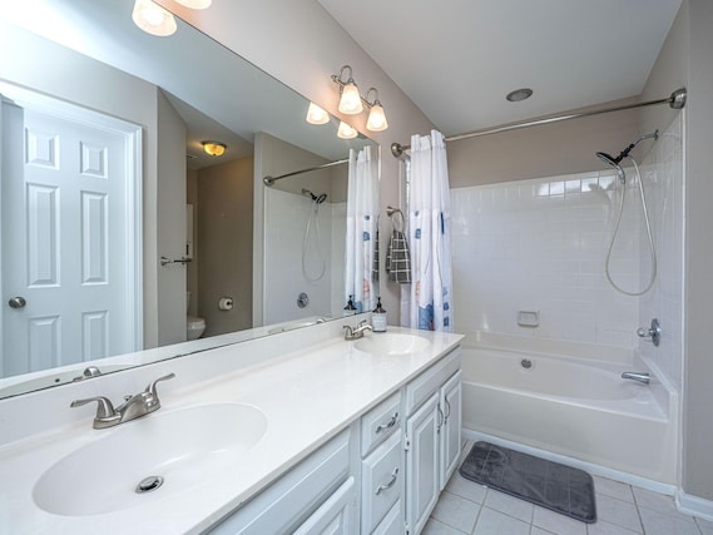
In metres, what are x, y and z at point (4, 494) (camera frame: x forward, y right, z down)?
(0.53, -0.60, 0.38)

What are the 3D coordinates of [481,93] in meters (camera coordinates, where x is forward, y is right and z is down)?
(2.38, 0.93, -1.30)

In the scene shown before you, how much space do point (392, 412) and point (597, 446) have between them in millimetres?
1541

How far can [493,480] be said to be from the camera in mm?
1752

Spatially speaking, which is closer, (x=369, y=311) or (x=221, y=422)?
(x=221, y=422)

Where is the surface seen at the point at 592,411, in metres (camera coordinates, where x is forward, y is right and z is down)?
(1.83, 1.34, 0.82)

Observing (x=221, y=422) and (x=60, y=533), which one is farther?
(x=221, y=422)

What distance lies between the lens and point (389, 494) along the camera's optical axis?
107 centimetres

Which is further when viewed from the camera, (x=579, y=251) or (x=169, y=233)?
(x=579, y=251)

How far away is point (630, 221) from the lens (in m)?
2.40

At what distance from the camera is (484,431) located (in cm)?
214

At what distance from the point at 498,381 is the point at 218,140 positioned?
8.70 ft

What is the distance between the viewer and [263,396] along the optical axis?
3.09ft

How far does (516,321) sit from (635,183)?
134 cm

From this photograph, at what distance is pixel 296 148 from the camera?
1.51 metres

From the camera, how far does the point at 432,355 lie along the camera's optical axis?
1.40 metres

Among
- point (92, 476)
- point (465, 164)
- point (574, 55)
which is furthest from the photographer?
point (465, 164)

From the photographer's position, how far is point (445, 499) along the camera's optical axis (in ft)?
5.38

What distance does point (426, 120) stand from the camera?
109 inches

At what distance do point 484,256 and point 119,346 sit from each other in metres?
2.80

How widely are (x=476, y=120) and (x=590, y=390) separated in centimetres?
234

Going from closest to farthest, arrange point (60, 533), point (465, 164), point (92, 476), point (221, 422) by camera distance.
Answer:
point (60, 533), point (92, 476), point (221, 422), point (465, 164)

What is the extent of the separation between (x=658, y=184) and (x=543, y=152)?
0.93 m
